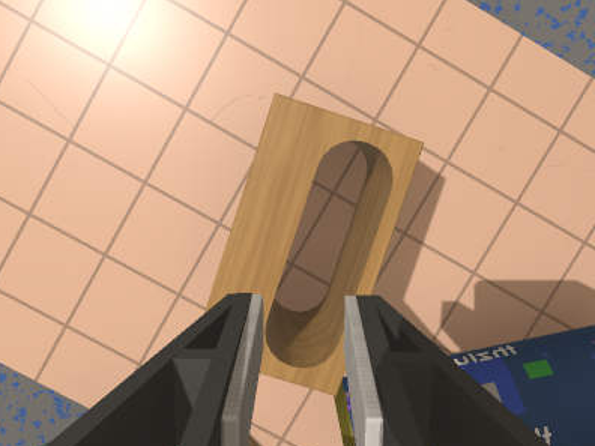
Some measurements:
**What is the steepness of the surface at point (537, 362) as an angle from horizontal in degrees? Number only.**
64

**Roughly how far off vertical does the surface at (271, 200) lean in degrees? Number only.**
90

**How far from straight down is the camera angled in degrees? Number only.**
9

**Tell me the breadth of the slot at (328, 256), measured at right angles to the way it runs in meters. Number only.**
0.03

